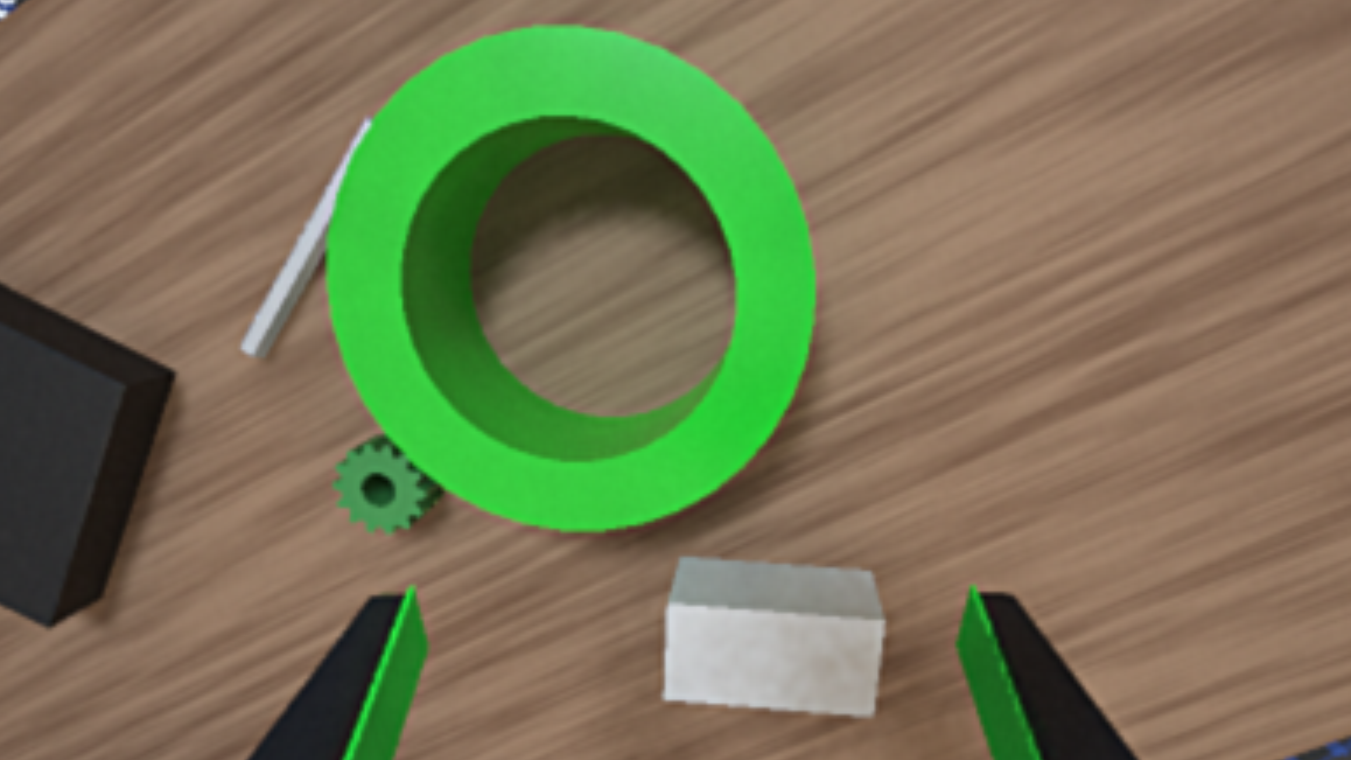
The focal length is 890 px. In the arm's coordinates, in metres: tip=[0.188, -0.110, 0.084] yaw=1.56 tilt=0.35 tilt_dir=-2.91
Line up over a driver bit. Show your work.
Driver bit: pixel (299, 264)
Going straight down, the gripper lands at: (726, 446)
Offset right in the image ≈ -0.119 m
Offset up in the image ≈ 0.038 m
Image right, in the arm's axes = (cos(yaw), sin(yaw)) = (cos(1.56), sin(1.56)) = (0.011, 1.000)
Image up, in the arm's axes = (-sin(yaw), cos(yaw)) = (-1.000, 0.011)
Move = offset right × image right + offset up × image up = -0.119 × (0.011, 1.000) + 0.038 × (-1.000, 0.011) = (-0.039, -0.119) m
Target = tip + move = (0.188, -0.110) + (-0.039, -0.119) = (0.149, -0.229) m
Length of the move = √((-0.039)² + (-0.119)²) = 0.125 m
Lined up to begin with (within 0.02 m)? 0.125 ≥ 0.02, so no
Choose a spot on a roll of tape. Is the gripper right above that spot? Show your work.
Roll of tape: pixel (428, 285)
Going straight down, the gripper lands at: (726, 446)
Offset right in the image ≈ -0.074 m
Offset up in the image ≈ 0.034 m
Image right, in the arm's axes = (cos(yaw), sin(yaw)) = (cos(1.56), sin(1.56)) = (0.011, 1.000)
Image up, in the arm's axes = (-sin(yaw), cos(yaw)) = (-1.000, 0.011)
Move = offset right × image right + offset up × image up = -0.074 × (0.011, 1.000) + 0.034 × (-1.000, 0.011) = (-0.035, -0.074) m
Target = tip + move = (0.188, -0.110) + (-0.035, -0.074) = (0.153, -0.184) m
Length of the move = √((-0.035)² + (-0.074)²) = 0.082 m
Lined up (within 0.02 m)? 0.082 ≥ 0.02, so no
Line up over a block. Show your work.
Block: pixel (775, 635)
Going straight down, the gripper lands at: (726, 446)
Offset right in the image ≈ 0.013 m
Offset up in the image ≈ -0.055 m
Image right, in the arm's axes = (cos(yaw), sin(yaw)) = (cos(1.56), sin(1.56)) = (0.011, 1.000)
Image up, in the arm's axes = (-sin(yaw), cos(yaw)) = (-1.000, 0.011)
Move = offset right × image right + offset up × image up = 0.013 × (0.011, 1.000) + (-0.055) × (-1.000, 0.011) = (0.055, 0.012) m
Target = tip + move = (0.188, -0.110) + (0.055, 0.012) = (0.243, -0.098) m
Length of the move = √(0.055² + 0.012²) = 0.056 m
Lined up to begin with (within 0.02 m)? 0.056 ≥ 0.02, so no
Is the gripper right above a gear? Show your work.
Gear: pixel (379, 492)
Going straight down, the gripper lands at: (726, 446)
Offset right in the image ≈ -0.102 m
Offset up in the image ≈ -0.026 m
Image right, in the arm's axes = (cos(yaw), sin(yaw)) = (cos(1.56), sin(1.56)) = (0.011, 1.000)
Image up, in the arm's axes = (-sin(yaw), cos(yaw)) = (-1.000, 0.011)
Move = offset right × image right + offset up × image up = -0.102 × (0.011, 1.000) + (-0.026) × (-1.000, 0.011) = (0.025, -0.102) m
Target = tip + move = (0.188, -0.110) + (0.025, -0.102) = (0.213, -0.212) m
Length of the move = √(0.025² + (-0.102)²) = 0.105 m
Lined up (within 0.02 m)? 0.105 ≥ 0.02, so no
